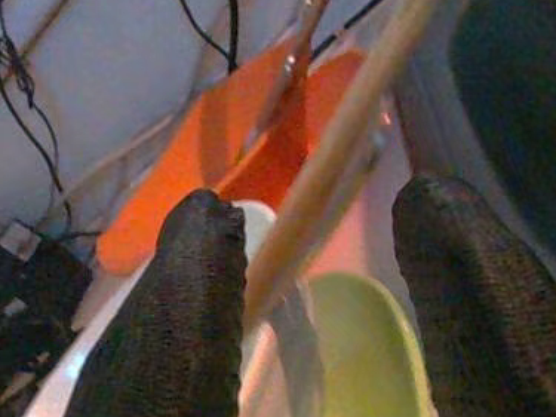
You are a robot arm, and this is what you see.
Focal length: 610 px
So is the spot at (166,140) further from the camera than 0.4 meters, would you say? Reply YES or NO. YES.
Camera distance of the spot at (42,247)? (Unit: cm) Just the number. 61.8
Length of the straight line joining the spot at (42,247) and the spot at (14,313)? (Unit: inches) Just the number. 2.9
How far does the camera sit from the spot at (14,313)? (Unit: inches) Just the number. 22.9
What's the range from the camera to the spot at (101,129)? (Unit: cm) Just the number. 58.1
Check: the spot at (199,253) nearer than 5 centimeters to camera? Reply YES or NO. NO.
